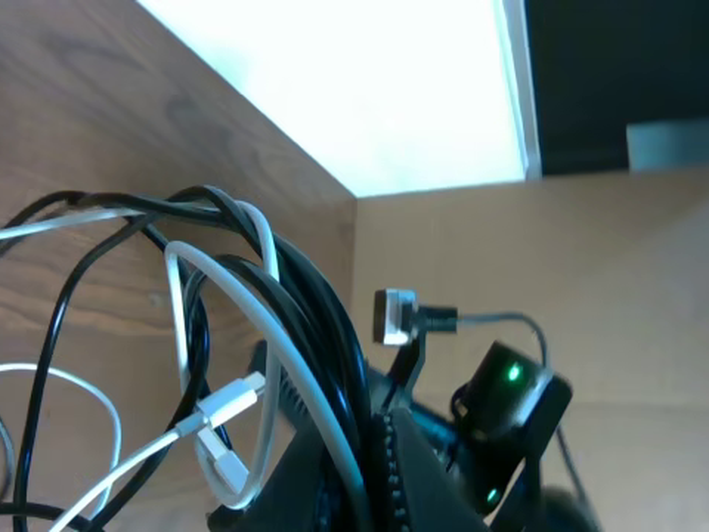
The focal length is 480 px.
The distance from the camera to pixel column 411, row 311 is 34.6 centimetres.
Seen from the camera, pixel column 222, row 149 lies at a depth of 63.9 centimetres.
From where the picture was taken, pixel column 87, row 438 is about 44.0 centimetres away.
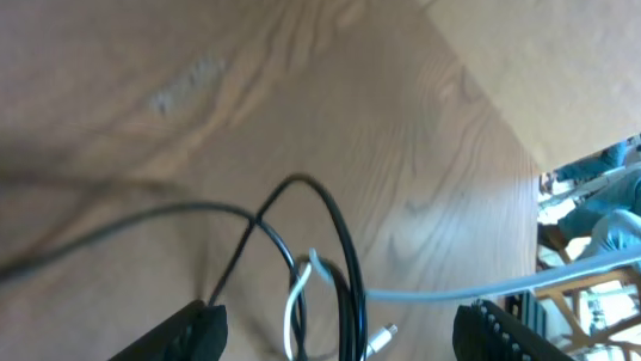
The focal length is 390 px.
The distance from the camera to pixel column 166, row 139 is 27.5 centimetres.
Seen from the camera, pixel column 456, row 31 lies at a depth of 68.0 centimetres.
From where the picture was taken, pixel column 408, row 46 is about 58.4 centimetres away.
